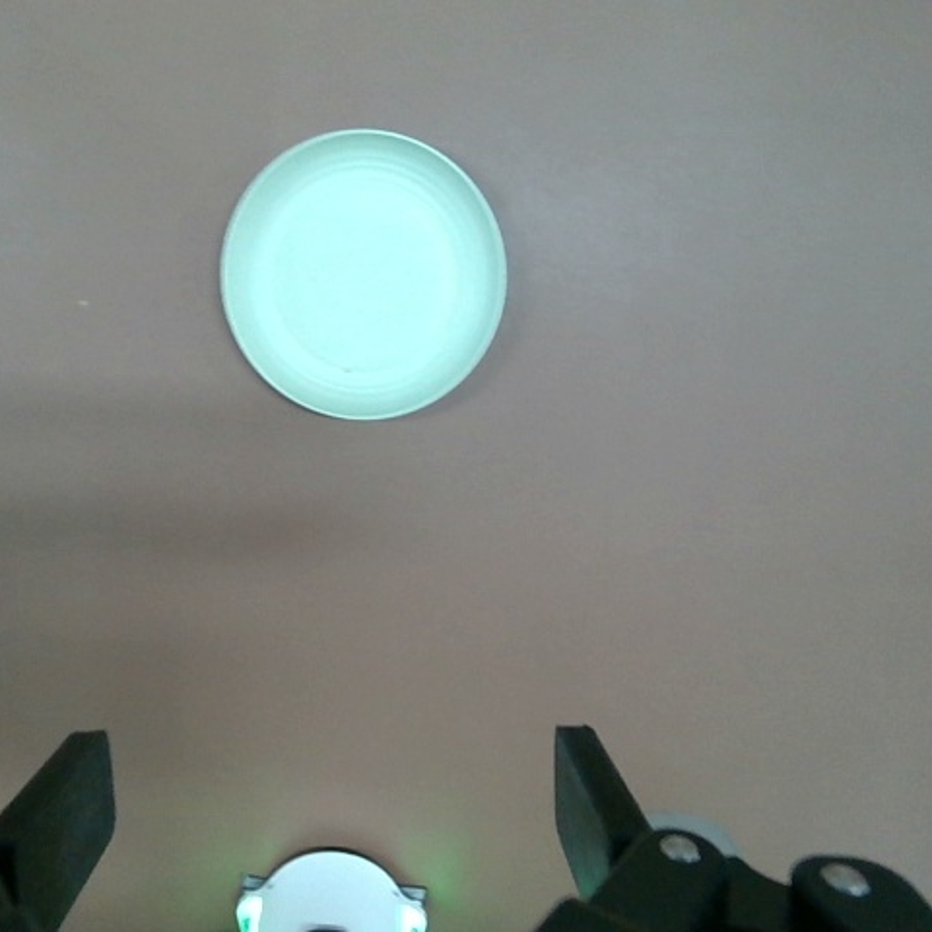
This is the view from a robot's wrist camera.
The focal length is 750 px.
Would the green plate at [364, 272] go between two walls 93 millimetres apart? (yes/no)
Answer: no
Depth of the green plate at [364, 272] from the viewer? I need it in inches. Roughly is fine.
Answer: 24 inches
